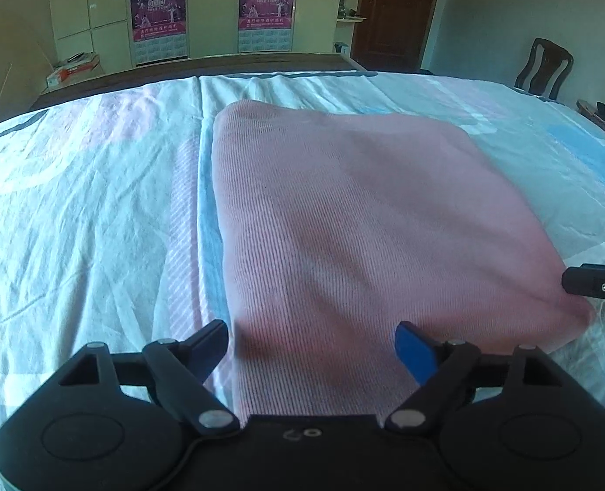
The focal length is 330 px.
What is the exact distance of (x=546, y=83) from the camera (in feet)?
5.40

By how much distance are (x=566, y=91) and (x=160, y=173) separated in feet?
8.34

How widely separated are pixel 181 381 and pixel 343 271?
10.2 centimetres

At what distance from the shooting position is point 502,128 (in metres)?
0.40

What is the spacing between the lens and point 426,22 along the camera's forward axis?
256.8 centimetres

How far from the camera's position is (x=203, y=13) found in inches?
68.59

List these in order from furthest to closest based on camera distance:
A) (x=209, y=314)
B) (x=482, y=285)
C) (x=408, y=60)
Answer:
(x=408, y=60)
(x=209, y=314)
(x=482, y=285)

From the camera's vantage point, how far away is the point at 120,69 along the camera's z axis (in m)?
1.82

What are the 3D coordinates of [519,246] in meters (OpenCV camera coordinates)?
(0.142, 0.000, 0.180)

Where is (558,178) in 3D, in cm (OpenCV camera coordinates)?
(34.2, -9.2, 33.0)

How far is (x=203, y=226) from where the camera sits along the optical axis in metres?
0.23

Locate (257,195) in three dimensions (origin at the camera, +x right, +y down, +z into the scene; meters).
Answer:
(-0.025, -0.028, 0.181)

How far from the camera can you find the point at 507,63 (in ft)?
6.48

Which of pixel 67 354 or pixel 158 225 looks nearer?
pixel 67 354

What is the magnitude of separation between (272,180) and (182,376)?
13.6 cm

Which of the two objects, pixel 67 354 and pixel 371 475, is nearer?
pixel 371 475

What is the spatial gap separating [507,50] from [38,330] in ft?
10.00

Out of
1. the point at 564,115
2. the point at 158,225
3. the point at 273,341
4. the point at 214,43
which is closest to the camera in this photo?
the point at 273,341

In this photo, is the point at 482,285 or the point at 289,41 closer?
the point at 482,285

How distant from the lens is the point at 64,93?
135.9 cm

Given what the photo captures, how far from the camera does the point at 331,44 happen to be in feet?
7.18

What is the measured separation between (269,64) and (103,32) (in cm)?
131.6

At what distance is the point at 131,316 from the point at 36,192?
0.680 feet
